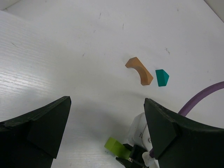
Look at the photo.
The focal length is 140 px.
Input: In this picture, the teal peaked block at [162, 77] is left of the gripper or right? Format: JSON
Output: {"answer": "right"}
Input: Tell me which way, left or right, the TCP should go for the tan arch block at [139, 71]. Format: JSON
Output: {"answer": "right"}
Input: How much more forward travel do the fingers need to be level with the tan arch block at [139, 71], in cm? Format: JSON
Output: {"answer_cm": 16.7}
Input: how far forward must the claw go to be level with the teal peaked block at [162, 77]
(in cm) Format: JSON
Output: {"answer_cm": 17.5}
